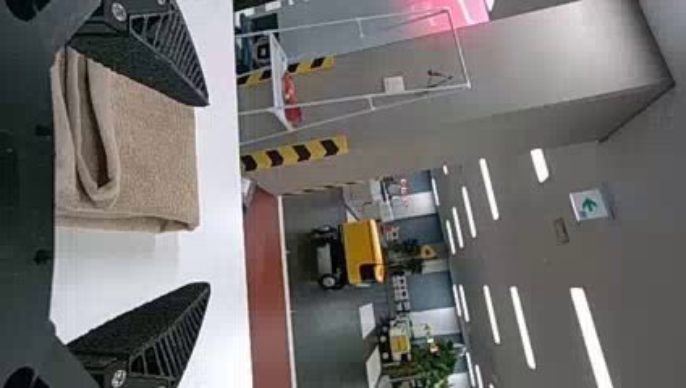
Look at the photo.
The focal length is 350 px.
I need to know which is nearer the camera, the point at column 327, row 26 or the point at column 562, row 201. The point at column 327, row 26
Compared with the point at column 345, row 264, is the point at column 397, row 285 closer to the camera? No
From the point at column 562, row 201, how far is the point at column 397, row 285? 9.63 m
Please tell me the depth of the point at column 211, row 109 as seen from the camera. 0.58 m
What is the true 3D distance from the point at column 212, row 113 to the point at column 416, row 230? 12.42 m
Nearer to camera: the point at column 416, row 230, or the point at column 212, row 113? The point at column 212, row 113
